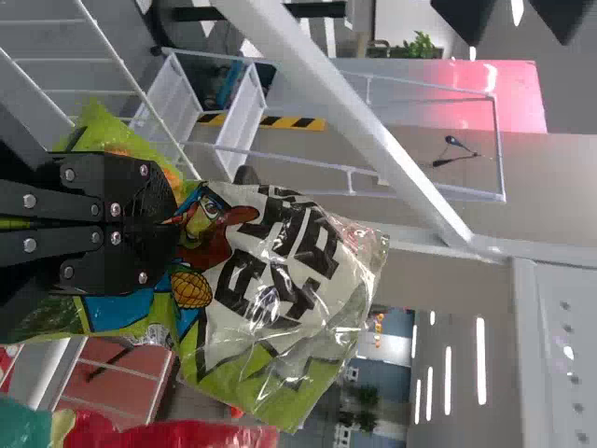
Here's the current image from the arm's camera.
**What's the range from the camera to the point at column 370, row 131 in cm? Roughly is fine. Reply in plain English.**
About 20 centimeters.

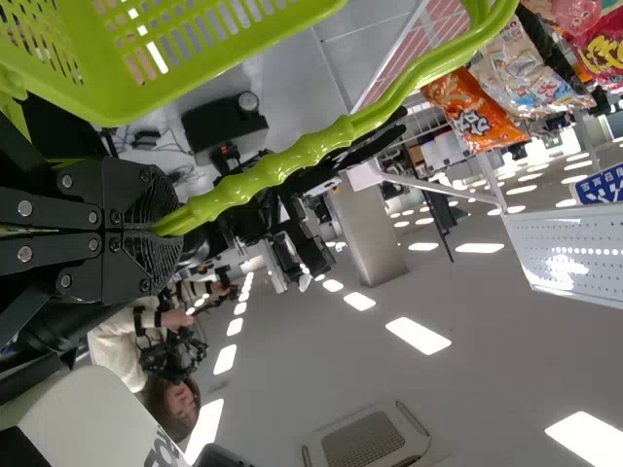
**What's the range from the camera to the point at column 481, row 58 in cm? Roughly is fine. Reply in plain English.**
About 61 centimeters.

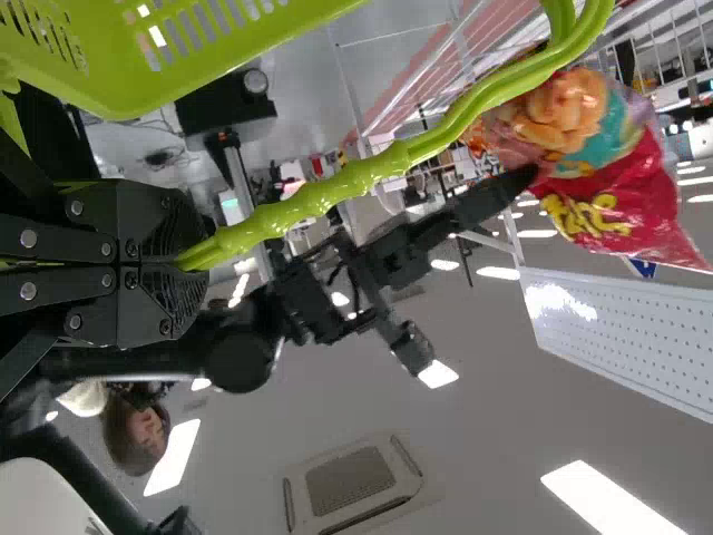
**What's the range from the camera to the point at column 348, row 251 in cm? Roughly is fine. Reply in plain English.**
About 42 centimeters.

